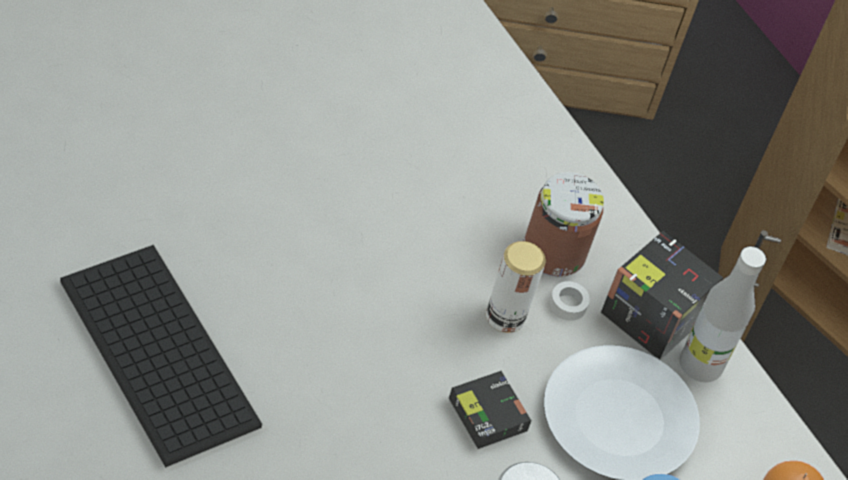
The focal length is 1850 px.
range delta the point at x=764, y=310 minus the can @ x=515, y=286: 4.2 ft.
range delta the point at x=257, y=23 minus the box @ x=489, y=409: 1.2 ft.
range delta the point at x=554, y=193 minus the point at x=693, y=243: -4.1 ft.
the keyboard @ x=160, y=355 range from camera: 7.5 ft.
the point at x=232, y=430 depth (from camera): 7.3 ft.
